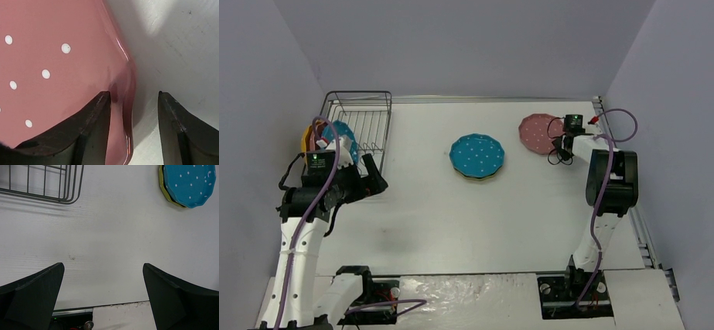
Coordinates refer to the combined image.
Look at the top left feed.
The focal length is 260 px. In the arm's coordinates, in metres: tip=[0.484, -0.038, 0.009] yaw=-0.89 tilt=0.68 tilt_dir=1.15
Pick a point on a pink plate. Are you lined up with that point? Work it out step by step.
Pink plate: pixel (13, 37)
Where the gripper would land if lowered straight down: (133, 97)
Error right in the image ~ -0.077 m
Error up in the image ~ 0.033 m
Image right, in the arm's axes = (cos(yaw), sin(yaw)) = (cos(-0.89), sin(-0.89)) = (0.629, -0.777)
Image up, in the arm's axes = (-sin(yaw), cos(yaw)) = (0.777, 0.629)
Move = error right * image right + error up * image up = -0.077 * (0.629, -0.777) + 0.033 * (0.777, 0.629) = (-0.023, 0.081) m
Goal = tip + move = (0.484, -0.038) + (-0.023, 0.081) = (0.461, 0.043) m
Distance to move = sqrt((-0.023)**2 + 0.081**2) = 0.084 m
Lined up (within 0.02 m)? 0.084 >= 0.02, so no
